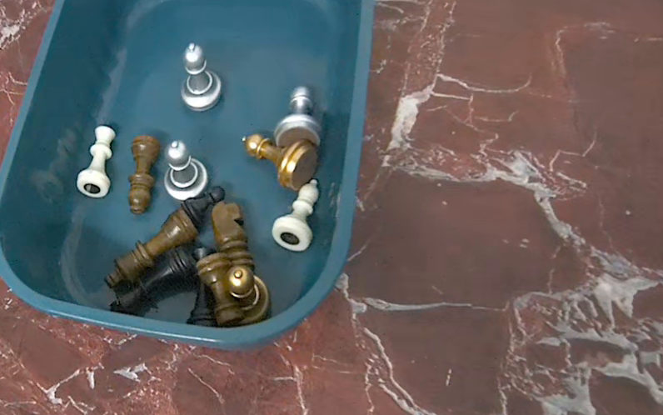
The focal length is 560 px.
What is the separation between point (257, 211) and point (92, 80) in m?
0.128

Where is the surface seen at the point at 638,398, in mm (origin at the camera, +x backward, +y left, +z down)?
(-290, -119, 76)

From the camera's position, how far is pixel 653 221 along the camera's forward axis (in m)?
0.325

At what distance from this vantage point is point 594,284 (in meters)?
0.310

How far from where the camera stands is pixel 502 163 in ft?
1.096

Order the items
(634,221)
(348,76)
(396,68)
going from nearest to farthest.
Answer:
(348,76) < (634,221) < (396,68)

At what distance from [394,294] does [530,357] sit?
0.060 meters

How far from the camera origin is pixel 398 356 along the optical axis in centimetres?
28.8

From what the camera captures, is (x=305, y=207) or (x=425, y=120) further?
(x=425, y=120)

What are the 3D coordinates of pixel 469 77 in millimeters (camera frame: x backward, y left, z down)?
(-356, -67, -66)

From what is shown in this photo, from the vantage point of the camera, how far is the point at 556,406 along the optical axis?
0.935 feet

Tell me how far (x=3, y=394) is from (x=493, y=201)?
0.270m

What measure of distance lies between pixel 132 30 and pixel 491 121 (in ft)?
0.713

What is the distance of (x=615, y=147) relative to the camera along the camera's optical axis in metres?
0.340

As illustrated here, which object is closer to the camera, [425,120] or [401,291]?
[401,291]

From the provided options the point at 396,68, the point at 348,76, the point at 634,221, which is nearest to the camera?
the point at 348,76

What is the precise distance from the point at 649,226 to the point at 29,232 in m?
0.295

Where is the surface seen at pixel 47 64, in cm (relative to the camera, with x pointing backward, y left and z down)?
(-27.3, 14.9, -7.3)

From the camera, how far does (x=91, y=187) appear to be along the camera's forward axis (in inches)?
12.01

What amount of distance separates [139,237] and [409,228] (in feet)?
0.462

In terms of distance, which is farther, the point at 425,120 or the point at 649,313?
the point at 425,120

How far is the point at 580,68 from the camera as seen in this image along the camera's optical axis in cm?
36.0

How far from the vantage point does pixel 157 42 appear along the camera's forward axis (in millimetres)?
355
